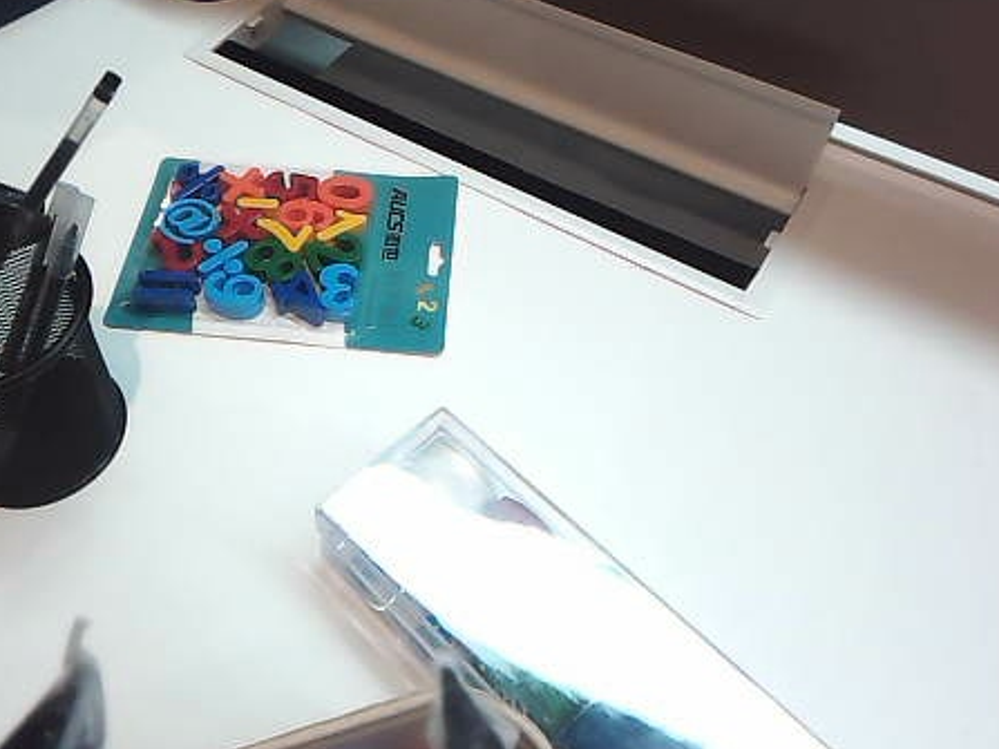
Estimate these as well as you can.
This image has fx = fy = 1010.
| gripper approach offset of the pen container at (18, 399) (cm) | 26 |
| left/right shift for the pen container at (18, 399) (cm) | 13 to the left |
